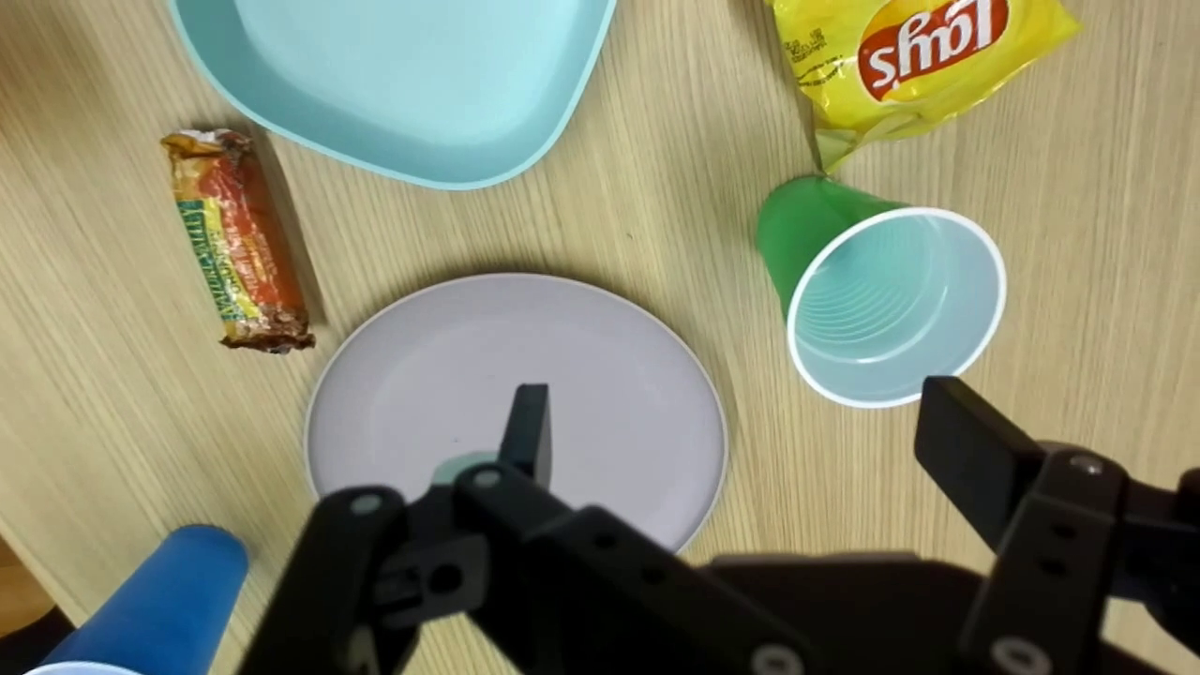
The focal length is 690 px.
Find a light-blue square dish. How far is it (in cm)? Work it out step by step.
Location: (427, 87)
Opposite edges: (224, 95), (580, 95)
Size in pixels = 580 - 224 = 356 px
True size: about 16.2 cm
Depth = focal length * true size / size in pixels = 690 * 16.2 / 356 = 31.4 cm
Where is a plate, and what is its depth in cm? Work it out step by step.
Location: (493, 331)
Opposite edges: (326, 368), (724, 431)
Size in pixels = sqrt((724 - 326)^2 + (431 - 368)^2) = 403 px
True size: about 24.8 cm
Depth = focal length * true size / size in pixels = 690 * 24.8 / 403 = 42.5 cm
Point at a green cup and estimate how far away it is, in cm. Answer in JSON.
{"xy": [885, 268], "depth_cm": 35.8}
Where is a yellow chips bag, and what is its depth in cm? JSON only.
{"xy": [897, 59], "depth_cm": 32.3}
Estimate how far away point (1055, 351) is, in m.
0.441
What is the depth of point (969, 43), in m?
0.316
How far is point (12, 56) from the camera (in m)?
0.329
